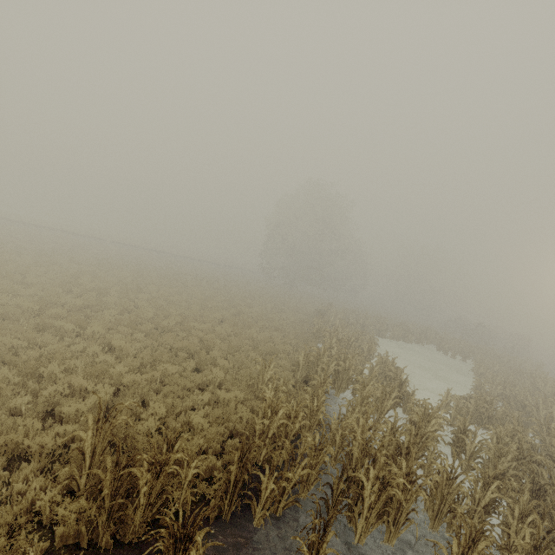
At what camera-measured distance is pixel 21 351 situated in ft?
27.9

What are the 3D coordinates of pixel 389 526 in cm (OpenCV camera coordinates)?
(231, 513, 571)

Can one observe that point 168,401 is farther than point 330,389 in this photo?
No

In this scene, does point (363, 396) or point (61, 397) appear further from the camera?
point (363, 396)

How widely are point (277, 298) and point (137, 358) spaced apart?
23.3 metres

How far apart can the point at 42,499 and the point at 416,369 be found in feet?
77.0

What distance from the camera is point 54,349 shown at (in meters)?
8.81

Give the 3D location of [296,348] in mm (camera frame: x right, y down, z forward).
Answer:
(1093, 4143, 16266)

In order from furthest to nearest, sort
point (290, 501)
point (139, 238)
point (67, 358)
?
point (139, 238)
point (67, 358)
point (290, 501)

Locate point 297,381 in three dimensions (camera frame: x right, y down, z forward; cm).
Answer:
(84, 447, 1198)

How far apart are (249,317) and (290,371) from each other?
7.50 meters

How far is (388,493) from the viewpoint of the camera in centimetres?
541

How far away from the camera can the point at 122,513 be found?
4.41m

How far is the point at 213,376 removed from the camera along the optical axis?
9695mm

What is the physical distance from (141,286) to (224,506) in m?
17.9

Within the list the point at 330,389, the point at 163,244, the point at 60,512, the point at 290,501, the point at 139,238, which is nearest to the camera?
the point at 60,512

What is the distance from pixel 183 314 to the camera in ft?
53.9

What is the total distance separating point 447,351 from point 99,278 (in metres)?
32.1

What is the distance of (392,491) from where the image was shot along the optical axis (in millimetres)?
5375

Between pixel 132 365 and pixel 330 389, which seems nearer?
pixel 132 365
